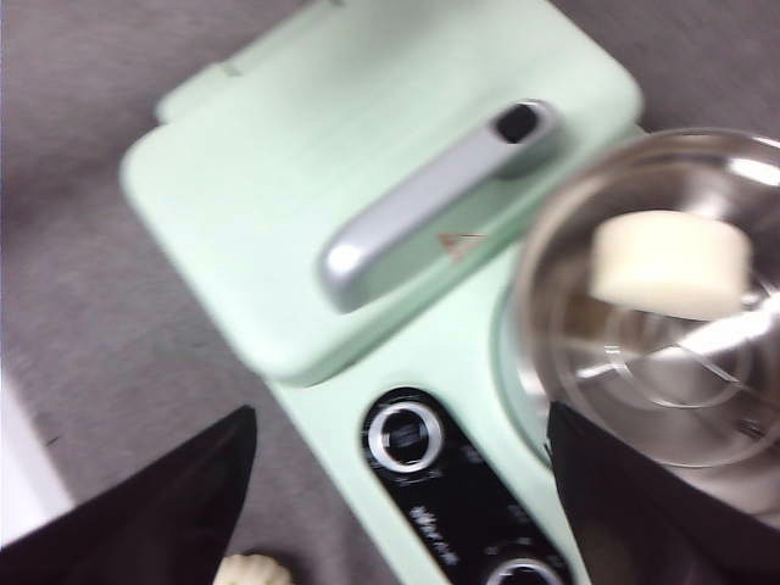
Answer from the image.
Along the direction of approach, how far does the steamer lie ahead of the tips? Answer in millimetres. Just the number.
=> 89
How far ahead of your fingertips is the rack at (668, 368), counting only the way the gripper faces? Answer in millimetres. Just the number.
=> 115
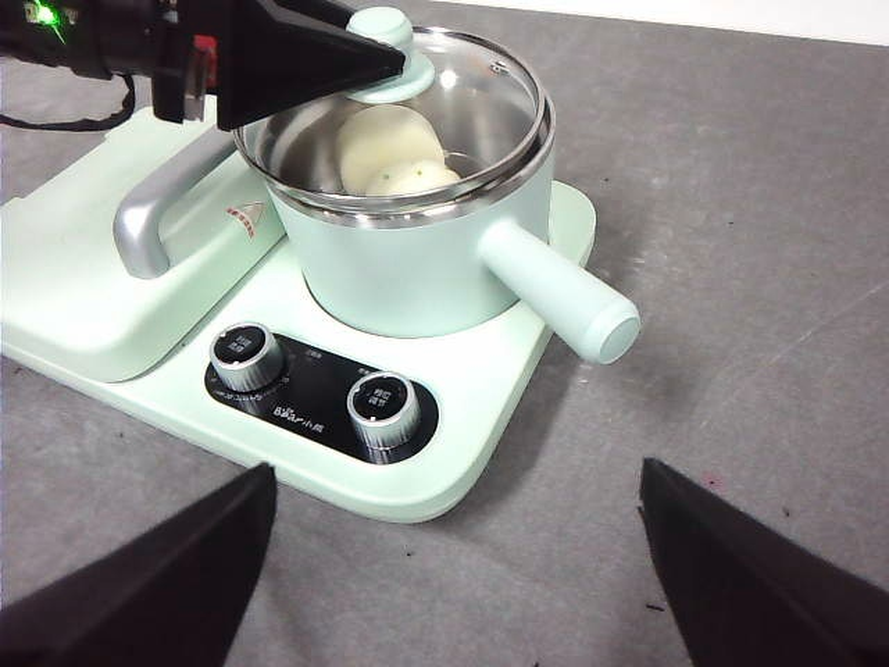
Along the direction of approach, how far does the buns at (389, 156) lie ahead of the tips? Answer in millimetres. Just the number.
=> 265
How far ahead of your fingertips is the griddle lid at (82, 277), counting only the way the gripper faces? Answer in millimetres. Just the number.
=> 237
